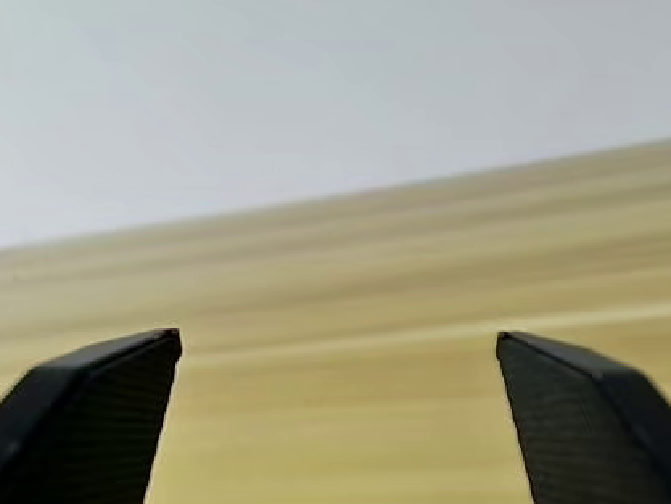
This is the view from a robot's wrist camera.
> For this image, is the camera closer to point (396, 36) or not, when compared with point (615, 295)?
No
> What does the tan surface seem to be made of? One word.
Wood
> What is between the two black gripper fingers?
Only the tan, streaked surface
> Guess how far the plain white wall near (288, 31) is from the lens. Round it.
~50 centimetres
> Between point (338, 338) and point (176, 84), which is at greater depth?
Point (176, 84)
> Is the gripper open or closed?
The gripper is open.
> Point (621, 70) from point (338, 338), distance? Round it.
~42 centimetres
